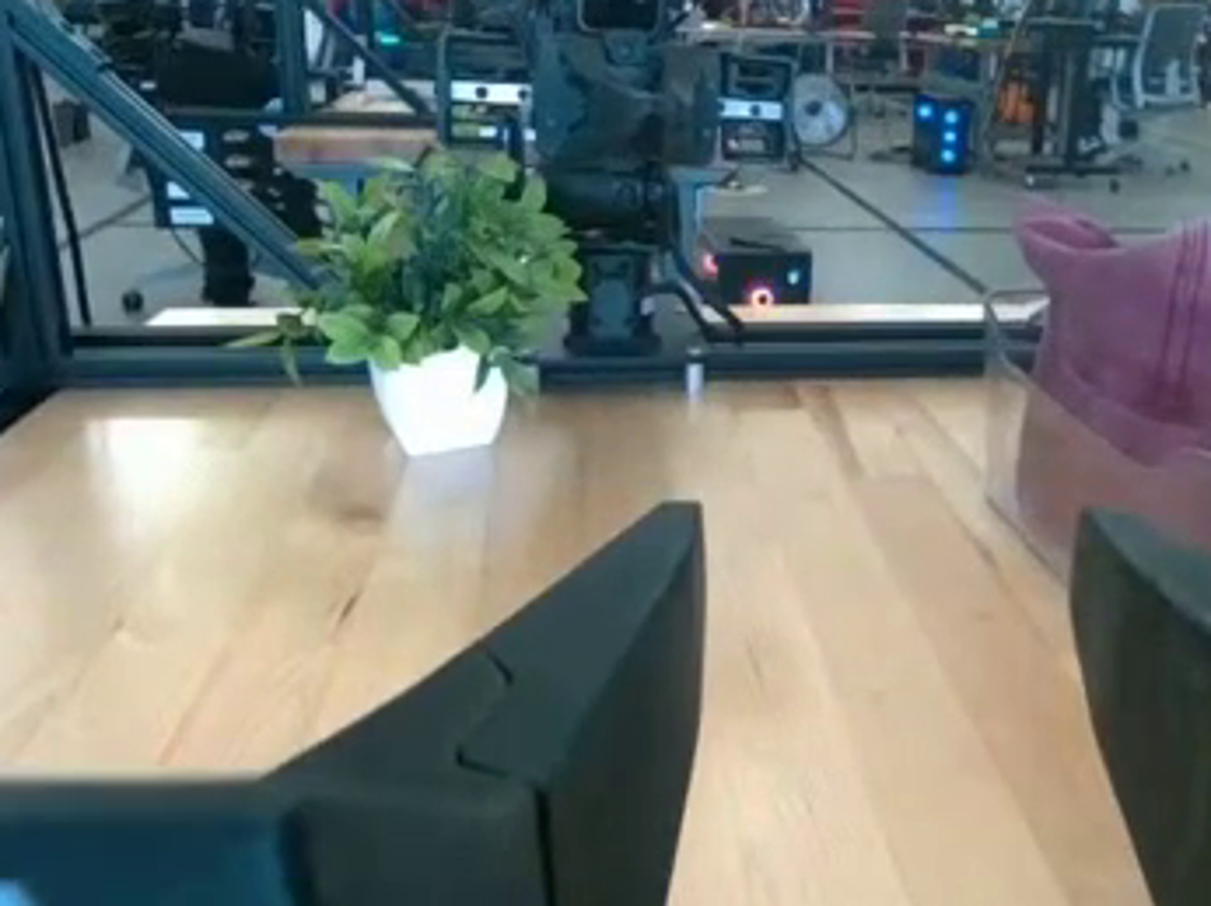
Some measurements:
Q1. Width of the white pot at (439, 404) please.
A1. ~6.7 cm.

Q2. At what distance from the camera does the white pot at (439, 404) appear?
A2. ~59.6 cm.

